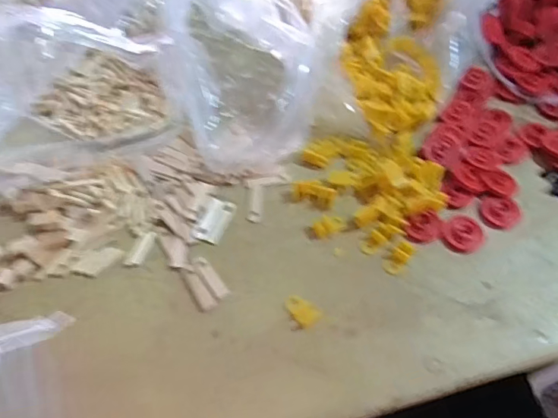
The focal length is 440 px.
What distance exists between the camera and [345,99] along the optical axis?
15.81 inches

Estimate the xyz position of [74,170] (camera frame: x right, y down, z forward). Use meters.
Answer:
(-0.176, -0.033, 0.381)

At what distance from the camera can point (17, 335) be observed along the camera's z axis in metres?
0.186

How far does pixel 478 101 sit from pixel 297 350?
0.988 feet

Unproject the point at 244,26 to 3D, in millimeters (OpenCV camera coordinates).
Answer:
(-31, -166, 402)

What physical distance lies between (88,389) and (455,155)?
343 mm

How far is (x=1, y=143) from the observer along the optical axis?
15.41 inches

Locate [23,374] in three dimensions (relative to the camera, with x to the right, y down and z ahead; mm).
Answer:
(-173, 112, 298)

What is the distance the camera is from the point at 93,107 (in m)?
0.420

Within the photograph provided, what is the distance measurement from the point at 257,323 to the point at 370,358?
83 millimetres

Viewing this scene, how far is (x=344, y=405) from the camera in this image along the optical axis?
0.288m

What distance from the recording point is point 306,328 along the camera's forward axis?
0.319m

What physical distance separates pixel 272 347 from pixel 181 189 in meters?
0.150

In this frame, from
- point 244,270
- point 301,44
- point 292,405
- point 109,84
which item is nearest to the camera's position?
point 292,405

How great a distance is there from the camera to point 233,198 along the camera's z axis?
1.236ft

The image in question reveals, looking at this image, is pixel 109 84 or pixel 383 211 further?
pixel 109 84

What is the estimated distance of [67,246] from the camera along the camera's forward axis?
34.5 cm

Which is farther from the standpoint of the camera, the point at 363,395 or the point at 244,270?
the point at 244,270

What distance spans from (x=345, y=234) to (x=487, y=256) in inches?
4.43

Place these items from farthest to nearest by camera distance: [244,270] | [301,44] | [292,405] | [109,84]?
[109,84], [301,44], [244,270], [292,405]

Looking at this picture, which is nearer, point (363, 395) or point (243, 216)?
point (363, 395)

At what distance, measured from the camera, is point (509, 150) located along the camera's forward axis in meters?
0.404

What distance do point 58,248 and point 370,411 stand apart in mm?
259
